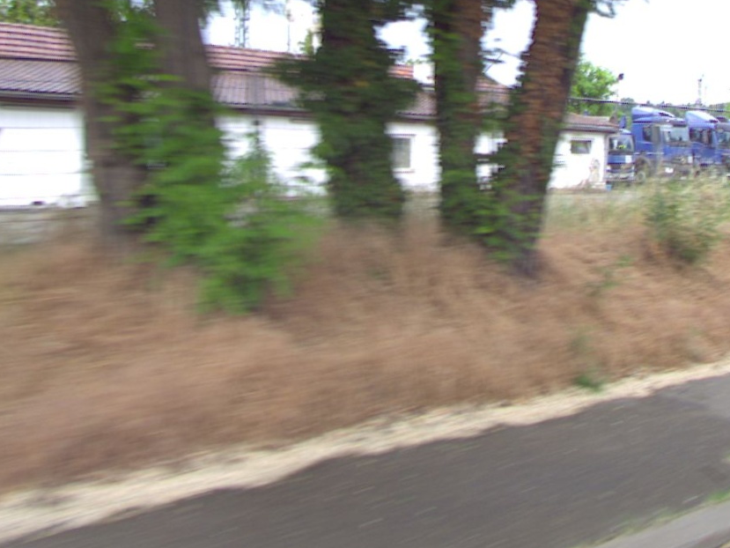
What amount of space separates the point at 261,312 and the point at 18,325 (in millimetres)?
1479

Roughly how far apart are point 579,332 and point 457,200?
159 centimetres

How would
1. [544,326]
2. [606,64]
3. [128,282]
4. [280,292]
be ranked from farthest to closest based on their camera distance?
1. [606,64]
2. [544,326]
3. [280,292]
4. [128,282]

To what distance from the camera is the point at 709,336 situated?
25.4 ft

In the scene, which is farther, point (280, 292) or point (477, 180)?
point (477, 180)

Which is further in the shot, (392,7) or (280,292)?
(392,7)

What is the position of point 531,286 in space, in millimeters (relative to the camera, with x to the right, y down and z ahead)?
(1419, 100, 7416)

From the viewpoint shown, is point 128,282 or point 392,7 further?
point 392,7

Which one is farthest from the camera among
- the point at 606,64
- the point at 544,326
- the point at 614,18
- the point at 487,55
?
the point at 606,64

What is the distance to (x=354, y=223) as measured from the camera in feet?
23.3

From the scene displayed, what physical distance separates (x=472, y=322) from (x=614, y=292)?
81.8 inches

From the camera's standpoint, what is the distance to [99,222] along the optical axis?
5.80 metres

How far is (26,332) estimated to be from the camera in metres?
5.05

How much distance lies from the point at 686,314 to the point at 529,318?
5.27ft

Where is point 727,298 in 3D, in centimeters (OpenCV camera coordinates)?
(363, 23, 866)

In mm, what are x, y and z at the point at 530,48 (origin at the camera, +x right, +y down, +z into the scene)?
(1391, -1811, 7151)

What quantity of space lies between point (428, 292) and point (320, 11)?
7.74 feet

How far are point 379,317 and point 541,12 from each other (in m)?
2.88

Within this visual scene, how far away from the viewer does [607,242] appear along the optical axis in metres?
9.32

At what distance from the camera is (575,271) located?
308 inches

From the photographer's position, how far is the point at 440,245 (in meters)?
7.25

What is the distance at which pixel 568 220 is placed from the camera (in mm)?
10408

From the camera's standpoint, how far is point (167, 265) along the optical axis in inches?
217
